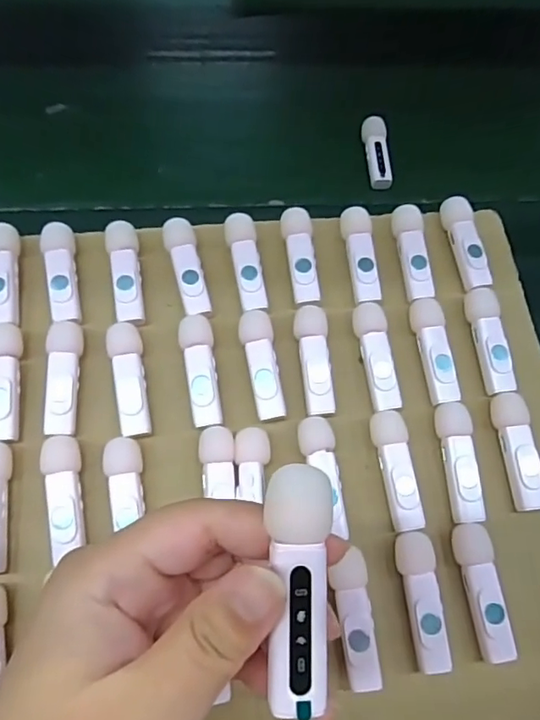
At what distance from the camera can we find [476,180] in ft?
1.497

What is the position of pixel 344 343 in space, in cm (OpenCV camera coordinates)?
(4.5, -1.0, 32.6)

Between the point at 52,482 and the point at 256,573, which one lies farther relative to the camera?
the point at 52,482

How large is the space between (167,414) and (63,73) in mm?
342

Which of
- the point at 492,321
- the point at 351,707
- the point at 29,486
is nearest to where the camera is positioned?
the point at 351,707

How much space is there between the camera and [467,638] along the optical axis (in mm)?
274

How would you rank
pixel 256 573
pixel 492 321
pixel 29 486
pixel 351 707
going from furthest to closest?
pixel 492 321 → pixel 29 486 → pixel 351 707 → pixel 256 573

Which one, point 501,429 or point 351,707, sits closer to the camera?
point 351,707

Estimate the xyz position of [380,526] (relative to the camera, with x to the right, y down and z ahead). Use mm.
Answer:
(59, 90, 291)

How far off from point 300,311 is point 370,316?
0.042 meters

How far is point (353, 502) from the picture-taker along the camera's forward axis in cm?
29.9

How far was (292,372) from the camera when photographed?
1.035ft

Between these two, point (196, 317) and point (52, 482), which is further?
point (196, 317)

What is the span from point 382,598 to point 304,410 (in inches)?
4.17

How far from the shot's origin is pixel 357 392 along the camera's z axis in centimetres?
31.7

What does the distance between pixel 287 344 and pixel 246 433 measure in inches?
2.43

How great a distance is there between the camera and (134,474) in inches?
11.00

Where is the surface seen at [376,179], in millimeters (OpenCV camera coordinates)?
(84, -143, 428)

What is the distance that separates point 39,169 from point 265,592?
39.5 centimetres

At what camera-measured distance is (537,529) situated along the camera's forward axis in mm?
290

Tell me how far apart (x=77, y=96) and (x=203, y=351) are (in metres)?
0.294

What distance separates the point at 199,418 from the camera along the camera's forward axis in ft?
0.962

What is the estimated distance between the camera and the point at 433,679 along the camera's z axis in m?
0.267
